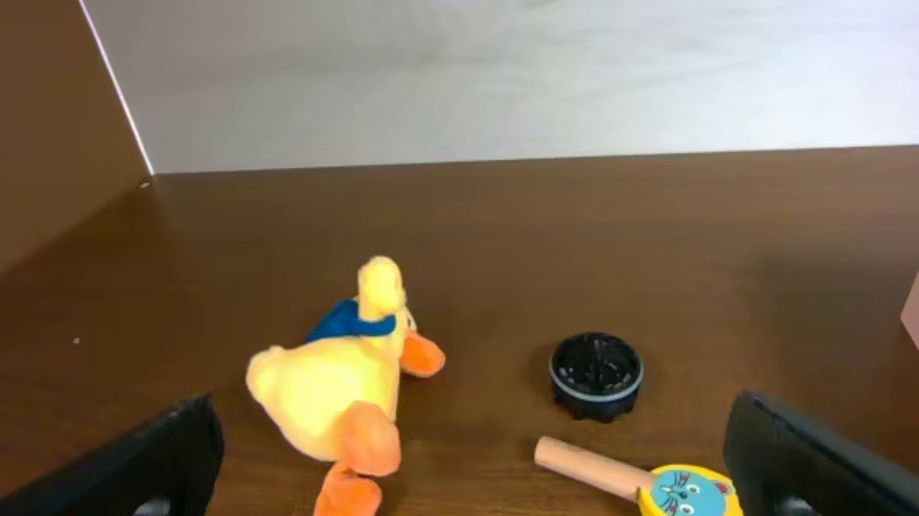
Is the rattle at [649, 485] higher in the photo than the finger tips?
No.
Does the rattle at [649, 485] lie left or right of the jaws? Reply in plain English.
Pretty sure it's right.
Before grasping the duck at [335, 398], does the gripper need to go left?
Yes
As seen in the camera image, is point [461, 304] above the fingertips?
Yes.
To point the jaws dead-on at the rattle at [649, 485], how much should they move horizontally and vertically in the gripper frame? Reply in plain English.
It's 79 mm right and 139 mm down.
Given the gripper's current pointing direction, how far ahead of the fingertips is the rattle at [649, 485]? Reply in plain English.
98 mm ahead.
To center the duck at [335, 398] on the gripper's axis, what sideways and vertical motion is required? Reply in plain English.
Move 70 mm left and 118 mm down.
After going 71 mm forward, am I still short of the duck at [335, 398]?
Yes
